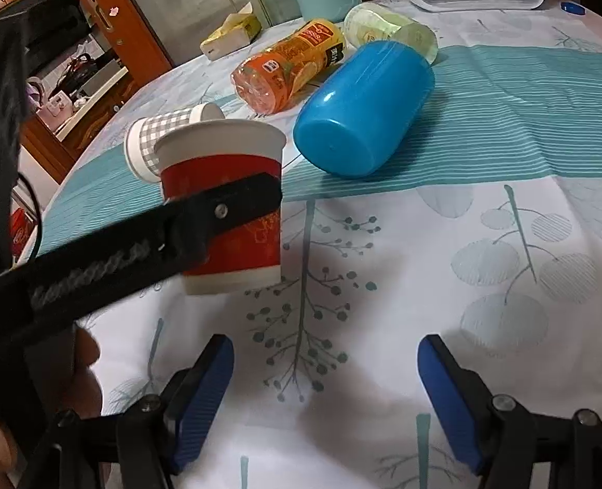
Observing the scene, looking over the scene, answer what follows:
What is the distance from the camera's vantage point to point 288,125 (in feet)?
0.914

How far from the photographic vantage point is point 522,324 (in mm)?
116

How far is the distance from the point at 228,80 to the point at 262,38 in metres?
0.197

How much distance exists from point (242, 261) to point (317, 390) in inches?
2.71

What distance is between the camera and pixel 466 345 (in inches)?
4.82

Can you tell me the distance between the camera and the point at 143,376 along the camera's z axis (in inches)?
7.00

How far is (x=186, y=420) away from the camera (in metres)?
0.072

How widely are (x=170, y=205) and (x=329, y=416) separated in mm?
111

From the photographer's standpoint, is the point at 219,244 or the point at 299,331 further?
the point at 299,331

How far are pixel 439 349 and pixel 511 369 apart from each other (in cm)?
4.6

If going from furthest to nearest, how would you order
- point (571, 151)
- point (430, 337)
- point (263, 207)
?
1. point (571, 151)
2. point (263, 207)
3. point (430, 337)

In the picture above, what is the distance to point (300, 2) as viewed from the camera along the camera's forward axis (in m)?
0.454

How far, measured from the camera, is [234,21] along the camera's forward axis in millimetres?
518

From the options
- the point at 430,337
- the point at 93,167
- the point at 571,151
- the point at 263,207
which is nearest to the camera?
the point at 430,337

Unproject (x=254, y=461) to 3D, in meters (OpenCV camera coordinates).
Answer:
(-0.025, 0.103, 0.125)

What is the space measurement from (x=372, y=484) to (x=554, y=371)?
0.093m

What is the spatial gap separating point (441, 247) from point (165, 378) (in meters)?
0.178

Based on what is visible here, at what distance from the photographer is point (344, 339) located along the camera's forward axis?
148mm

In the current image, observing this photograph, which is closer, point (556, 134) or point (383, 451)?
point (383, 451)

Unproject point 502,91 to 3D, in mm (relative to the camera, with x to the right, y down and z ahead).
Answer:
(171, -136, 210)

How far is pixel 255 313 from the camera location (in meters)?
0.176

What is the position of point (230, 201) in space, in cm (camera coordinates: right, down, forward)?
(-2.7, -1.6, 11.9)

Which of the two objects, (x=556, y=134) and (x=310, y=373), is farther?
(x=556, y=134)
